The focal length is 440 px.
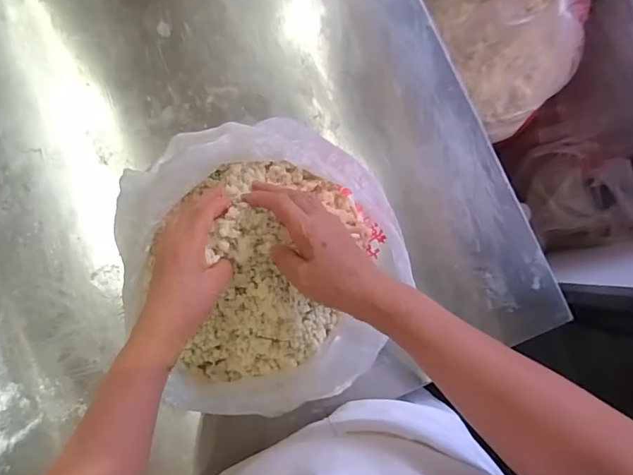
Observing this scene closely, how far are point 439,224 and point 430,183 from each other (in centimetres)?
5.4

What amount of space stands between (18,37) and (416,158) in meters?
0.550

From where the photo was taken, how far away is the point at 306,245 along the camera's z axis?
1.290 ft

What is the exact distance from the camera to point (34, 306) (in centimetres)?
51.9

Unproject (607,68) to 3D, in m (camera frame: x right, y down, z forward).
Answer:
(0.530, -0.310, 0.920)

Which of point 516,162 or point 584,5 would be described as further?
point 516,162

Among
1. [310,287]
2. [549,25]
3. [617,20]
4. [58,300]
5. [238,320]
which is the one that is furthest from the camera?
[617,20]

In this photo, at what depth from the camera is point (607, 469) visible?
29.9 centimetres

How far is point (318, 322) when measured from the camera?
497mm

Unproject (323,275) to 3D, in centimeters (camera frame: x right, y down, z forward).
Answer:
(0.4, 3.4, 38.4)

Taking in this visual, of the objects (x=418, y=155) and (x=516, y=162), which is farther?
(x=516, y=162)

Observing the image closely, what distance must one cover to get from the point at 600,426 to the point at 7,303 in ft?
2.040

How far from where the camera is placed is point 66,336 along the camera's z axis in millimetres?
530

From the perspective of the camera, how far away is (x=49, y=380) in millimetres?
525

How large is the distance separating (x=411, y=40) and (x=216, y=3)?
25.9 cm

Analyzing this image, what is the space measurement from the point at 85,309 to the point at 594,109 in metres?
1.032

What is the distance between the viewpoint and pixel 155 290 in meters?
0.377

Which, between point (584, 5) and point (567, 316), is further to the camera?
point (584, 5)

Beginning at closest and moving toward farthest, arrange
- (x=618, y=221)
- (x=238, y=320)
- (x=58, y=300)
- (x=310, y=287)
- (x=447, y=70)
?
1. (x=310, y=287)
2. (x=238, y=320)
3. (x=58, y=300)
4. (x=447, y=70)
5. (x=618, y=221)

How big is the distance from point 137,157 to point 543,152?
3.029 feet

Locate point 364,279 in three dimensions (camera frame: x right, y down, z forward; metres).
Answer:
(0.039, 0.037, 0.385)

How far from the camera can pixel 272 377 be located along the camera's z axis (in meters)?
0.459

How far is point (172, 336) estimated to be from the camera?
0.360m
